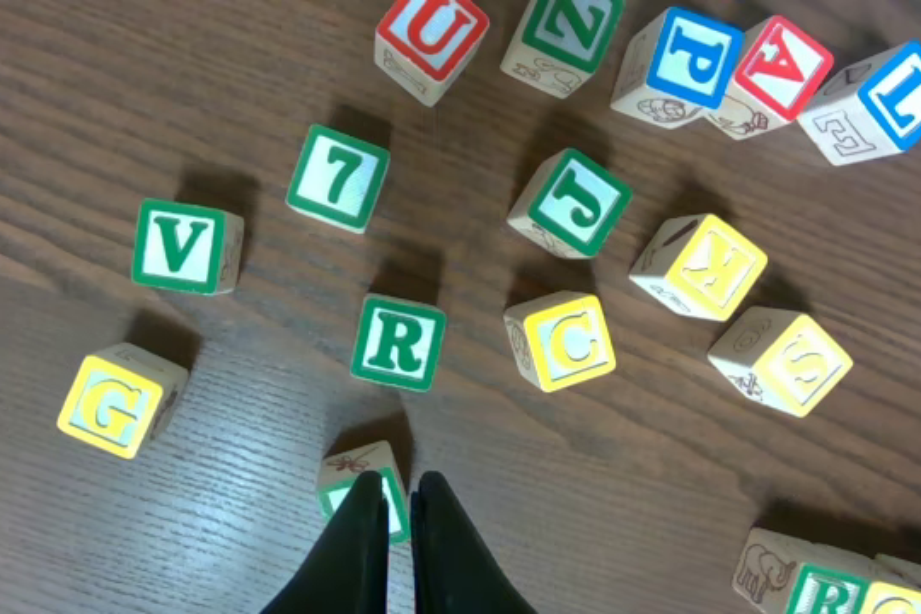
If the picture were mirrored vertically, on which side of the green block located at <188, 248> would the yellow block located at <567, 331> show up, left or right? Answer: right
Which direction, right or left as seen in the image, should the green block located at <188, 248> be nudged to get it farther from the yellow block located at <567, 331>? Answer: left
